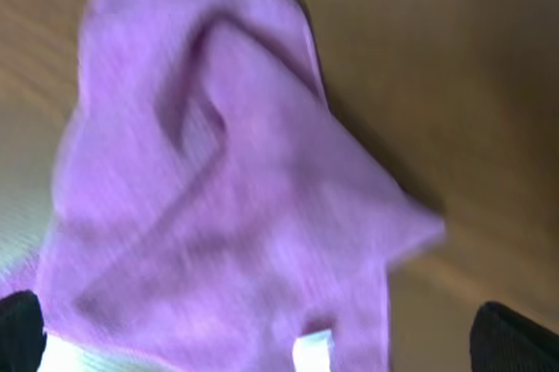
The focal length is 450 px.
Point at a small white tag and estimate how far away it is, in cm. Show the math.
Location: (310, 350)
Opposite edges: (294, 365), (330, 360)
Apparent span = sqrt((330 - 294)^2 + (365 - 360)^2) = 36 px
True span ≈ 2.2 cm
Distance = focal length * true span / apparent span = 450 * 2.2 / 36 = 27.5 cm
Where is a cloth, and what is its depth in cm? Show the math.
Location: (235, 222)
Opposite edges: (168, 369), (295, 2)
Apparent span = sqrt((295 - 168)^2 + (369 - 2)^2) = 388 px
True span ≈ 23.6 cm
Distance = focal length * true span / apparent span = 450 * 23.6 / 388 = 27.4 cm
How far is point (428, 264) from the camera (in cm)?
27.4
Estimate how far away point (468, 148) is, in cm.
28.0
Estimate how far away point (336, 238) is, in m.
0.256
